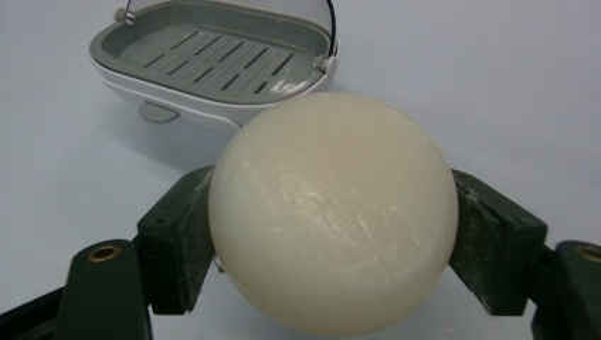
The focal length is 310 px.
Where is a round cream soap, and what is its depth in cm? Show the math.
Pixel: (332, 196)
Edge pixels: (210, 214), (457, 214)
Span in the image = 457 − 210 = 247 px
Physical span ≈ 6.1 cm
Depth = focal length × physical span / span in the image = 310 × 6.1 / 247 = 7.7 cm
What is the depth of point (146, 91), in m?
0.148
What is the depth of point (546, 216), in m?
0.144
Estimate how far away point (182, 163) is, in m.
0.180
